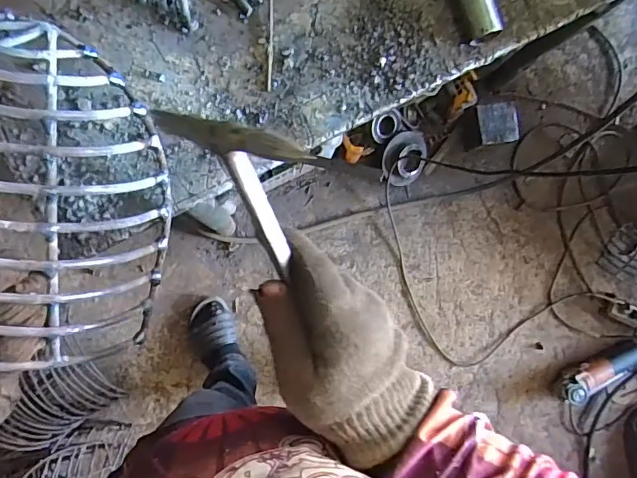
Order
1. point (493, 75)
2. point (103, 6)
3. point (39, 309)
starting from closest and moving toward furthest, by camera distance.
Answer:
1. point (39, 309)
2. point (103, 6)
3. point (493, 75)

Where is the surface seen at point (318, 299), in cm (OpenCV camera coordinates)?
(0.0, 3.4, 27.2)

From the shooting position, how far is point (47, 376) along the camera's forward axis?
1026 mm

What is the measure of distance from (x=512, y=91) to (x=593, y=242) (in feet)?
1.474

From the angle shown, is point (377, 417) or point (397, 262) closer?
point (377, 417)

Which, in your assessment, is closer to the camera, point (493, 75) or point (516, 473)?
point (516, 473)

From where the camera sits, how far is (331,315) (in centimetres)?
27.0

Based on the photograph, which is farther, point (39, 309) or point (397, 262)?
point (397, 262)

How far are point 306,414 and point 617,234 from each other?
4.170 feet

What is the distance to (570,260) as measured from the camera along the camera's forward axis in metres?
1.276

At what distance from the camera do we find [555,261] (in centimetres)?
127.9

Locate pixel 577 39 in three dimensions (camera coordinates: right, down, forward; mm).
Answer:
(684, -526, 1278)

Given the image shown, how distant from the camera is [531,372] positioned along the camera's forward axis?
1276mm

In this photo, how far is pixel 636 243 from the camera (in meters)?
1.255

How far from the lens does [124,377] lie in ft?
3.890

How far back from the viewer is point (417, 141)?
1.170 metres

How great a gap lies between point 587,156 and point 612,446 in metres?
0.777

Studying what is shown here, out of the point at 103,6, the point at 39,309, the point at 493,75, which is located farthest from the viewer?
the point at 493,75

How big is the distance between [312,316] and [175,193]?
13.5cm

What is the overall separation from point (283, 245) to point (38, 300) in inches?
5.46

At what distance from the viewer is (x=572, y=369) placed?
49.46 inches

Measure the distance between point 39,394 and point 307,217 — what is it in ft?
2.336

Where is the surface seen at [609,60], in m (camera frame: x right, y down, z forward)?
(0.762, -0.467, 1.269)
